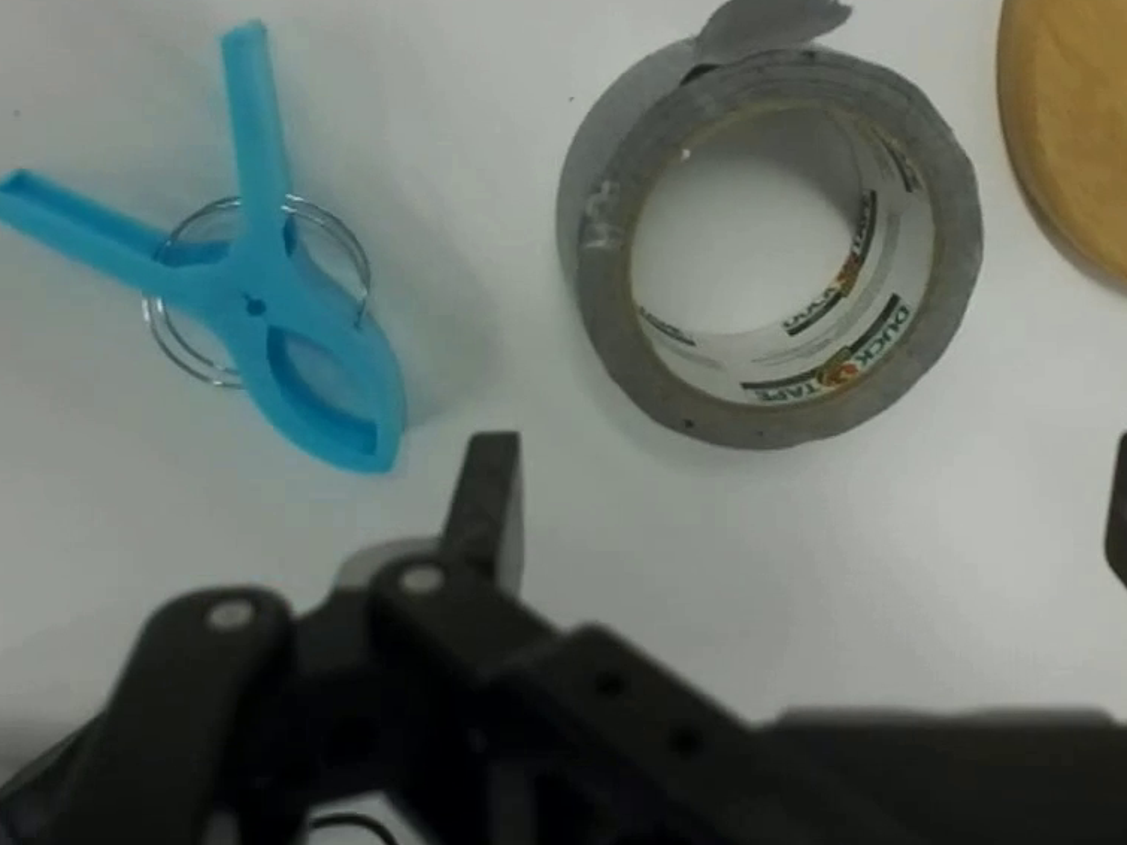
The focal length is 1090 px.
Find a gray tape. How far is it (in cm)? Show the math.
Location: (751, 67)
Opposite edges: (595, 347), (939, 115)
Apparent size = sqrt((939 - 595)**2 + (347 - 115)**2) = 415 px
Actual size ~ 9.8 cm
Distance from the camera = focal length * actual size / apparent size = 1090 * 9.8 / 415 = 25.7 cm
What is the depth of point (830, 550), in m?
0.361
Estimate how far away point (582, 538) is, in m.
0.345
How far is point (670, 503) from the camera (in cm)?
34.5
